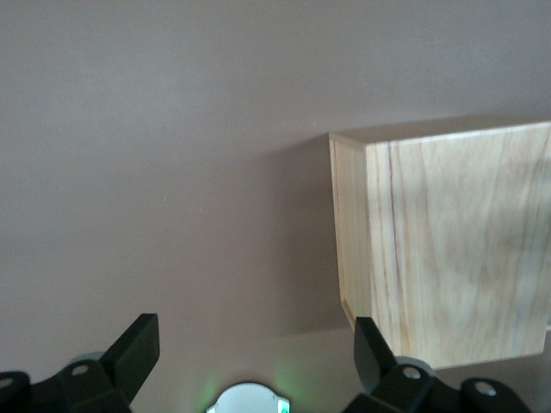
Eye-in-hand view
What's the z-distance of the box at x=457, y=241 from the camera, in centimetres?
43.3cm.
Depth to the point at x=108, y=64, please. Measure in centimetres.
53.8cm.
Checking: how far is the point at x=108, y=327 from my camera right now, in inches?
26.6in.
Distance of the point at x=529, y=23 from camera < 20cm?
No.
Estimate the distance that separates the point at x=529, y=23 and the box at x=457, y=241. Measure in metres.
0.422m.
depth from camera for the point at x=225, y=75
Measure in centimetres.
55.4cm.
